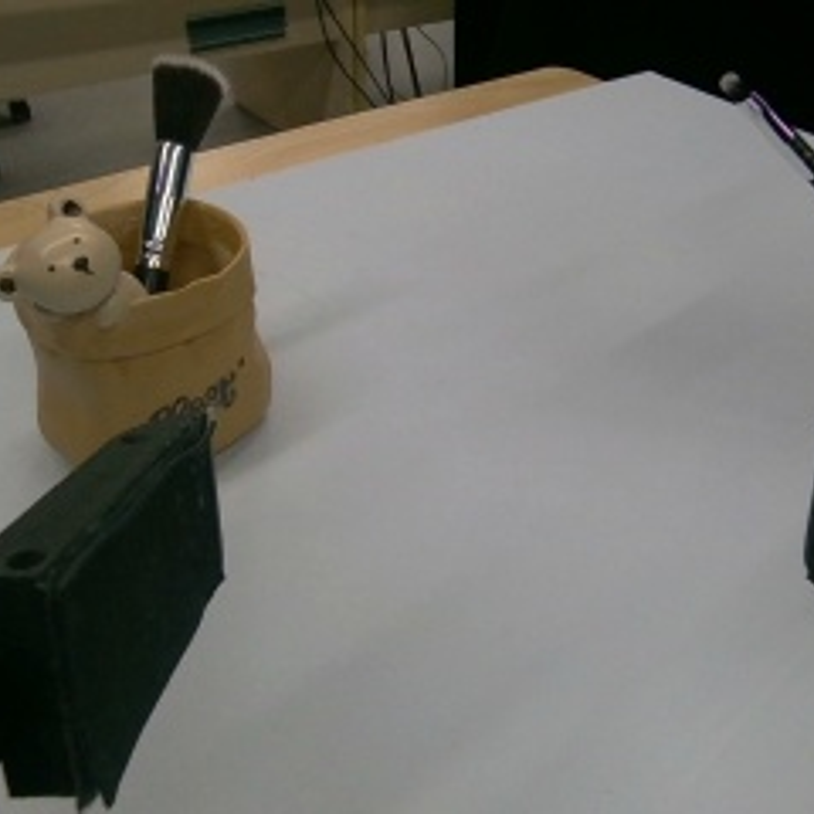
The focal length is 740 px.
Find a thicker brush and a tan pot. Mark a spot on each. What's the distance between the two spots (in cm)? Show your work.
Thicker brush: at (191, 86), depth: about 26.2 cm
Tan pot: at (181, 357), depth: about 24.5 cm
Gap across the image: about 9.8 cm
Depth gap = 26.2 - 24.5 = 1.7 cm
Total distance = sqrt(gap across the image^2 + depth gap^2) = sqrt(9.8^2 + 1.7^2) = 9.9 cm
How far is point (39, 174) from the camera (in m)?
1.71
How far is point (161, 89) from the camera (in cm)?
26.2
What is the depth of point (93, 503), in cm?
7.5
